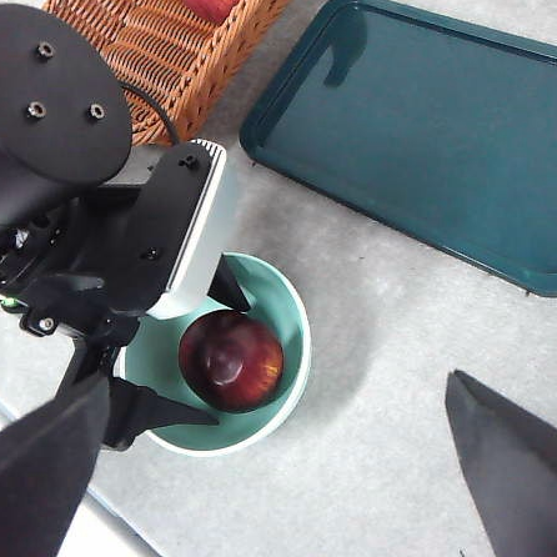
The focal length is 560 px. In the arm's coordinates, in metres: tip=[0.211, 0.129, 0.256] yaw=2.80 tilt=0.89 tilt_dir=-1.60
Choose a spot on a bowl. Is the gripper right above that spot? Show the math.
Bowl: at (276, 306)
Going straight down, the gripper lands at: (417, 481)
Error right in the picture: about -0.075 m
Error up in the picture: about 0.103 m
Picture right, in the arm's axes = (cos(yaw), sin(yaw)) = (cos(2.80), sin(2.80)) = (-0.942, 0.335)
Picture up, in the arm's axes = (-sin(yaw), cos(yaw)) = (-0.335, -0.942)
Move = error right * picture right + error up * picture up = -0.075 * (-0.942, 0.335) + 0.103 * (-0.335, -0.942) = (0.036, -0.122) m
New position = tip + move = (0.211, 0.129) + (0.036, -0.122) = (0.247, 0.007) m
Distance to move = sqrt(0.036^2 + (-0.122)^2) = 0.127 m
Lined up (within 0.02 m)? 0.127 >= 0.02, so no
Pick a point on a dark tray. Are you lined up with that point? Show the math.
Dark tray: at (501, 147)
Going straight down, the gripper lands at: (417, 481)
Error right in the picture: about 0.075 m
Error up in the picture: about 0.204 m
Picture right, in the arm's axes = (cos(yaw), sin(yaw)) = (cos(2.80), sin(2.80)) = (-0.942, 0.335)
Picture up, in the arm's axes = (-sin(yaw), cos(yaw)) = (-0.335, -0.942)
Move = error right * picture right + error up * picture up = 0.075 * (-0.942, 0.335) + 0.204 * (-0.335, -0.942) = (-0.139, -0.167) m
New position = tip + move = (0.211, 0.129) + (-0.139, -0.167) = (0.072, -0.038) m
Distance to move = sqrt((-0.139)^2 + (-0.167)^2) = 0.217 m
Lined up (within 0.02 m)? 0.217 >= 0.02, so no
